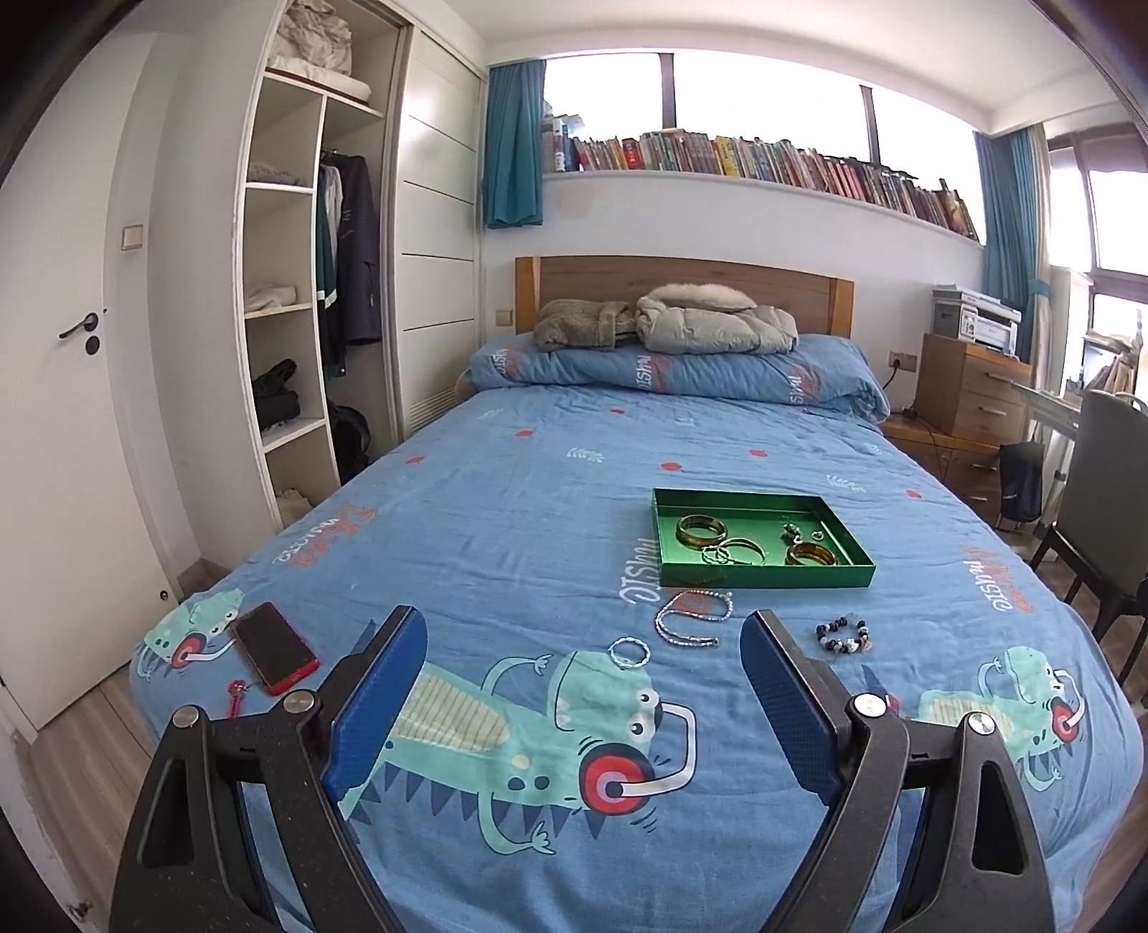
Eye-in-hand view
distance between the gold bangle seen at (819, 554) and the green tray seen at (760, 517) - 131 mm
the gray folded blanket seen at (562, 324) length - 357 mm
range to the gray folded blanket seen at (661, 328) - 1434 mm
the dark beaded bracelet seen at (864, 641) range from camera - 405 mm
